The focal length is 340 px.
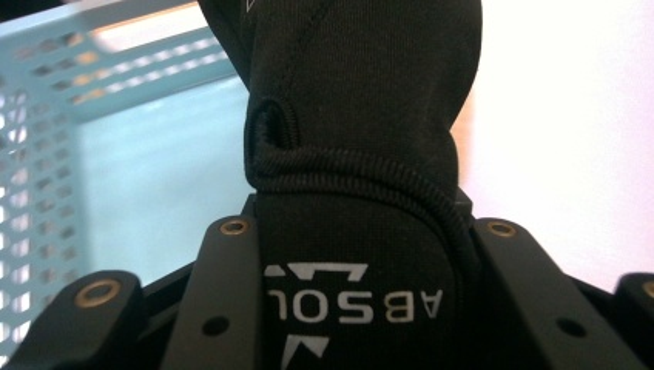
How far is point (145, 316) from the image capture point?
65 millimetres

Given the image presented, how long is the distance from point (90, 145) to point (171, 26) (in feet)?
0.359

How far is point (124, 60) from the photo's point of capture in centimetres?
23.8

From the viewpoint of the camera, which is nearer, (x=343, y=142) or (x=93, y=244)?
(x=343, y=142)

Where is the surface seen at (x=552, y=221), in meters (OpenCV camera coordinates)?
(0.162, 0.026, 0.236)

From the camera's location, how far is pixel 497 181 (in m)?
0.246

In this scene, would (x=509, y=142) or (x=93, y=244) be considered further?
(x=509, y=142)

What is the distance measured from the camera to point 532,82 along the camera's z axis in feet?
0.900

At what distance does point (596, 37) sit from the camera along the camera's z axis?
0.289 meters

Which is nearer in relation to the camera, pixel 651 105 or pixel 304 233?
pixel 304 233

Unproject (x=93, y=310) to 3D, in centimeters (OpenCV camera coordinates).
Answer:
(-3.9, 2.1, 5.6)

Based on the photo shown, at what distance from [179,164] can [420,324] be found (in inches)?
8.88

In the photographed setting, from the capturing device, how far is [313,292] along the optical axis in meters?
0.066

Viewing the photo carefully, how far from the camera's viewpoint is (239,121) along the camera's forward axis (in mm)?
260

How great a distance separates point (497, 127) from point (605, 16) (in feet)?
0.525

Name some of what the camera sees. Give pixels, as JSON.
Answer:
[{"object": "black glove", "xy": [363, 154]}]

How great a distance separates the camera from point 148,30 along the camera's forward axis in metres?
0.244

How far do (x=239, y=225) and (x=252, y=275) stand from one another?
0.070 feet
